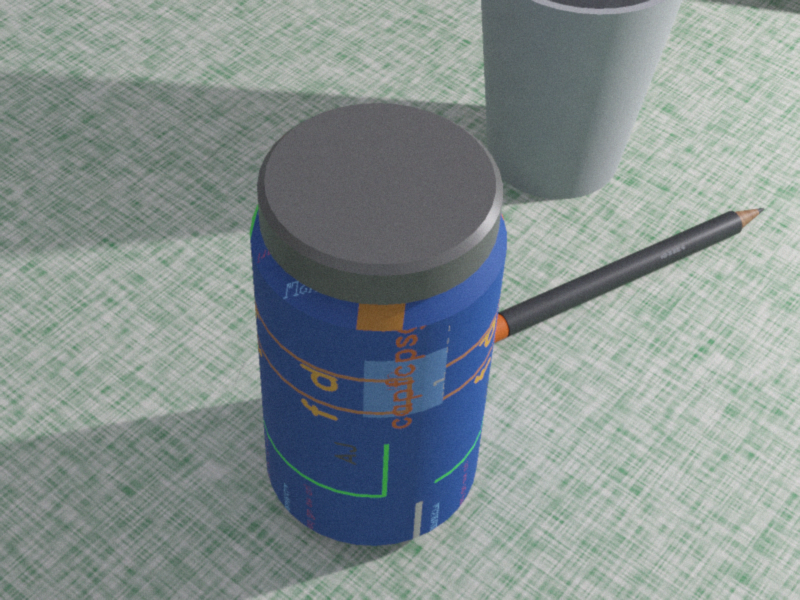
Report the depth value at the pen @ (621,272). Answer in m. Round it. about 0.50 meters
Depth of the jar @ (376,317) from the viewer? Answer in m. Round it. about 0.34 meters
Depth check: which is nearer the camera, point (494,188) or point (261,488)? point (494,188)
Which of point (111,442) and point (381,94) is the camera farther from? point (381,94)
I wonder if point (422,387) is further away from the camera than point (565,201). no
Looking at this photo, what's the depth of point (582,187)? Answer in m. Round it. about 0.53 meters
